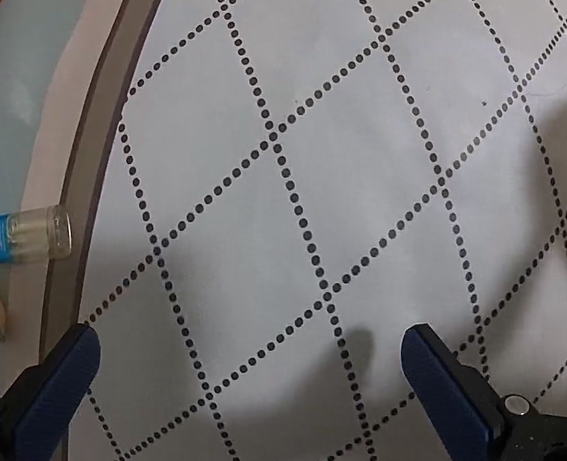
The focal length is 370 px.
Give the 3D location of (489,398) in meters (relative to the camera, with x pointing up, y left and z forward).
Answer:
(-0.041, -0.051, 0.073)

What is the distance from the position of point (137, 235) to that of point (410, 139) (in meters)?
0.12

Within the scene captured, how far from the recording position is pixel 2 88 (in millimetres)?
146

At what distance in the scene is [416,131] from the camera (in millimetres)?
135

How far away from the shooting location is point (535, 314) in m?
0.14

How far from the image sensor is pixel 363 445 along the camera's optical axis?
138 millimetres

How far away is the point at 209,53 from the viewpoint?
5.41 inches

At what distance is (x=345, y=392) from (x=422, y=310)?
4.5cm

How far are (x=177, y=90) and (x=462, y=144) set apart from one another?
0.12 m

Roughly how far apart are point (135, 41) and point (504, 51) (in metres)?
0.17

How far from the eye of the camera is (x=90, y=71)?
0.14 meters

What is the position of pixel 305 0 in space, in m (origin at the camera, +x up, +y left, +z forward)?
(0.097, -0.012, 0.136)

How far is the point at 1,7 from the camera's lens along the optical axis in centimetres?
14.5

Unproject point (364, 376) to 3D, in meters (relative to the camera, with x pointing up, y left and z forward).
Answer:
(-0.058, -0.033, 0.138)

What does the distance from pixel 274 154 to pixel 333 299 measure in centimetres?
5.9

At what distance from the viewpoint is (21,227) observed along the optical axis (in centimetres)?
13.6

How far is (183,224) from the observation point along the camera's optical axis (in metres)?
0.14

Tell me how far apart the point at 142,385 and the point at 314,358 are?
0.243ft
